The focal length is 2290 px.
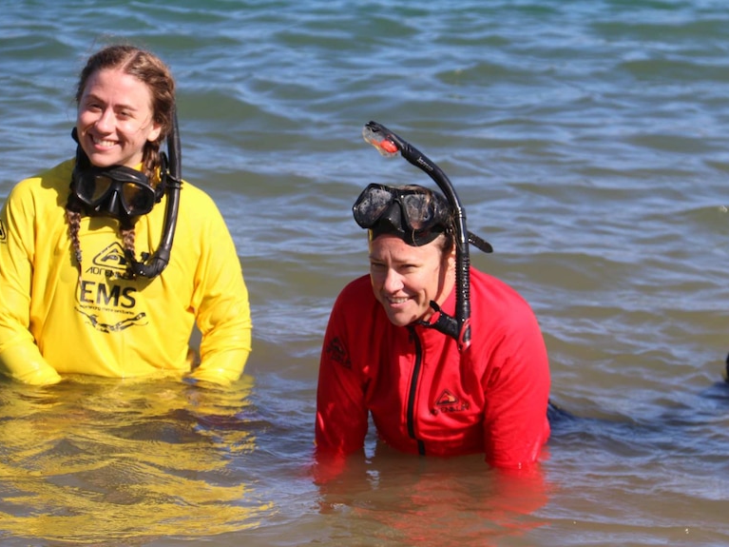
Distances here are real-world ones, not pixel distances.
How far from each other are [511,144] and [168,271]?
9.41m

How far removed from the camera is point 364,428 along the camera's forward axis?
8.20 m

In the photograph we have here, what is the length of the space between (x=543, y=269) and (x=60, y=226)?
5.22 metres

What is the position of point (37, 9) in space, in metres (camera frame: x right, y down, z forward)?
(-3.86, -3.12, 27.07)

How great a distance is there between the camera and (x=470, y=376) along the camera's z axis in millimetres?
7661

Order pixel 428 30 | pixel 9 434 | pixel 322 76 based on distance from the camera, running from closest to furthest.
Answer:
1. pixel 9 434
2. pixel 322 76
3. pixel 428 30

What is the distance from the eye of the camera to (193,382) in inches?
375

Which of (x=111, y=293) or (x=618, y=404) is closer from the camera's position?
(x=111, y=293)

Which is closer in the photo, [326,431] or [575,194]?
[326,431]

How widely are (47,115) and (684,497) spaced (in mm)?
12061

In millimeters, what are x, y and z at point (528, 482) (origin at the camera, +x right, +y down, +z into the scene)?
(578, 735, 8057)

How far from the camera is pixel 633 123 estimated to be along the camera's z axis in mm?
19554

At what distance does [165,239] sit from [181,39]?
51.9 feet

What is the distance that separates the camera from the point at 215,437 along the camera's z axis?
29.7 feet

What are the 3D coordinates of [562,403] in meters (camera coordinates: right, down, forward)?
(0.93, 0.61, 10.76)

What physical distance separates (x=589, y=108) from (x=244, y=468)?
41.1 feet

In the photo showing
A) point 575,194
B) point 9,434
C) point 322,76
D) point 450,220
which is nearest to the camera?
point 450,220

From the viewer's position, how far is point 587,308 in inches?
507

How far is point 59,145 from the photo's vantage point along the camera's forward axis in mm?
17696

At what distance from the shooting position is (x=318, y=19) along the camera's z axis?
2626cm

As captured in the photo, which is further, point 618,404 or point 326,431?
point 618,404

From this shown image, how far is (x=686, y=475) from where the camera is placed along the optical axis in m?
8.70

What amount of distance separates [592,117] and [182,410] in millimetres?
11203
